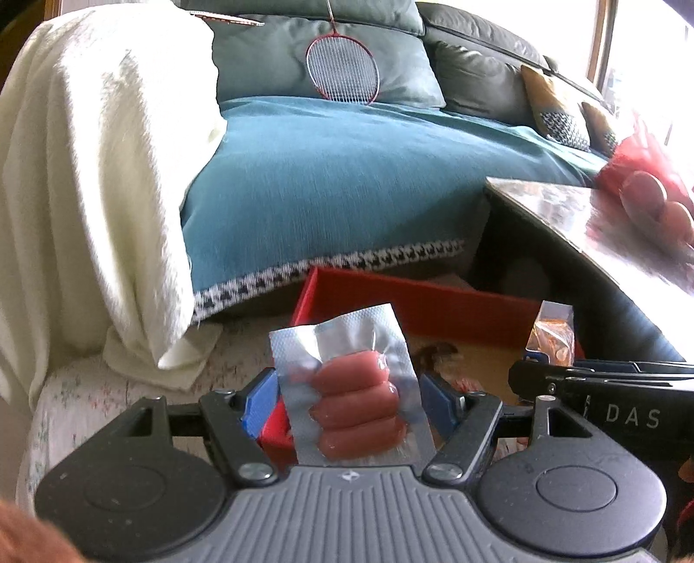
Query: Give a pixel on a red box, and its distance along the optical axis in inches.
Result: (416,303), 12 inches
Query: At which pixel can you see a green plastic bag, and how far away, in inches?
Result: not in the image
